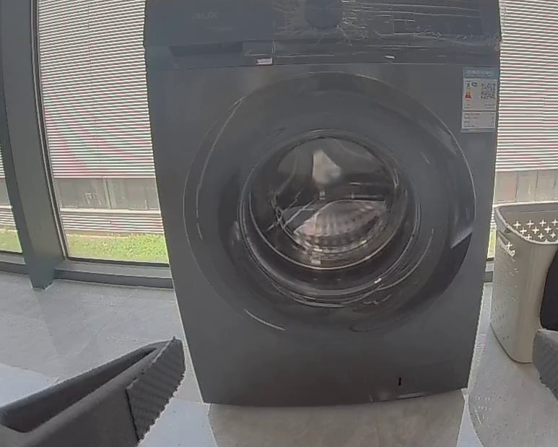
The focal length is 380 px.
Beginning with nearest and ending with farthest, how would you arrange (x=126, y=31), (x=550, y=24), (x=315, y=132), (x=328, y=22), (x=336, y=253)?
(x=328, y=22), (x=315, y=132), (x=336, y=253), (x=550, y=24), (x=126, y=31)

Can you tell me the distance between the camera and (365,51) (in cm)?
52.1

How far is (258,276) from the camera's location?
2.298ft

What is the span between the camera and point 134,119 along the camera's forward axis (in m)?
1.226

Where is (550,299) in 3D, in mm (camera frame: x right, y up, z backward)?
(578, -191, -693)

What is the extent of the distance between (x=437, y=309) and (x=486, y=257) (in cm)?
13.8

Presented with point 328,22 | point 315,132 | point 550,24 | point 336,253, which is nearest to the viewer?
point 328,22

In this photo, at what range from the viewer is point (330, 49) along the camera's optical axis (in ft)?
1.725

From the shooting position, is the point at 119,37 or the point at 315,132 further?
the point at 119,37

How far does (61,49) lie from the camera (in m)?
1.178

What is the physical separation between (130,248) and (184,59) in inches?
39.88

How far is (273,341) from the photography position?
74.5 centimetres

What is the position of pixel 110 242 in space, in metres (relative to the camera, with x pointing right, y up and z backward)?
(-0.645, -0.085, -1.425)

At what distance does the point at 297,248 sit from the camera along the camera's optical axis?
2.227 feet

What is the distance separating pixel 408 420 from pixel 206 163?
0.666 m

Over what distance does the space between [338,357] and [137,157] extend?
0.938 m

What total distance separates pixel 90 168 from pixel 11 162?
11.12 inches

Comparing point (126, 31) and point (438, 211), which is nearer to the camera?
point (438, 211)

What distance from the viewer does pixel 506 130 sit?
1.029m

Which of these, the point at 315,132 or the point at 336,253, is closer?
the point at 315,132

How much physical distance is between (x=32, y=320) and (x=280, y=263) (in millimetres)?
997

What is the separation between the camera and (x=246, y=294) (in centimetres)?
71.3

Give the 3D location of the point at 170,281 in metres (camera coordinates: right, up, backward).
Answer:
(-0.382, -0.208, -1.347)
